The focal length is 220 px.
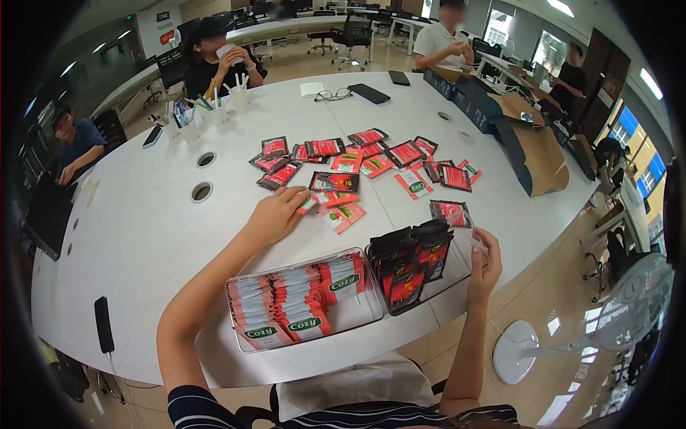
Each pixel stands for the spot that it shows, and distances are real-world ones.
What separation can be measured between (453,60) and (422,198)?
1.348m

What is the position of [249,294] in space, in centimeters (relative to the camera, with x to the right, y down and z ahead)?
(-13.3, 11.1, 26.2)

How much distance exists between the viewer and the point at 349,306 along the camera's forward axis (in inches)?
13.14

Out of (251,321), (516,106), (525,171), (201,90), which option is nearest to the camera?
(251,321)

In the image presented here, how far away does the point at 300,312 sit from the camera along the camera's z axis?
0.865 feet

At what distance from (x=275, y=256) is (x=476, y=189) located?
0.496m

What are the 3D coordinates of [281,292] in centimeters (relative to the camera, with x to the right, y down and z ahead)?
(-8.9, 10.6, 27.2)

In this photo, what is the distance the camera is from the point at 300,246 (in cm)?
38.6

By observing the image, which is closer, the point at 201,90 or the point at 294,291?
the point at 294,291

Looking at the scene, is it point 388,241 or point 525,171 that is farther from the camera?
point 525,171

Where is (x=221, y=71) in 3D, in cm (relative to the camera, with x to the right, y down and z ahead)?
(-59.5, -66.7, 74.6)

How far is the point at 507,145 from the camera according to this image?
55.7 cm

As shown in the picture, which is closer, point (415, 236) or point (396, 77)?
point (415, 236)

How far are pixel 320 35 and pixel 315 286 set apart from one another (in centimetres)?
440.9

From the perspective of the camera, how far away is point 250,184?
45.6 centimetres

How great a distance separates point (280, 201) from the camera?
1.210ft

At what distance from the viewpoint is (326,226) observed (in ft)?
1.352

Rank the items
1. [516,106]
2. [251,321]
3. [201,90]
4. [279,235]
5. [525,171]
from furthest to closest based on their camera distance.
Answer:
[201,90] → [516,106] → [525,171] → [279,235] → [251,321]

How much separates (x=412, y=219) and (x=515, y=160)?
1.493 ft

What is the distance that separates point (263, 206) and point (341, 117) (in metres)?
0.397

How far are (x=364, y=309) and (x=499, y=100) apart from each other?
103.2 cm

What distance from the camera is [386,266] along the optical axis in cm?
29.2

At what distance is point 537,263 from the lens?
3.612 ft
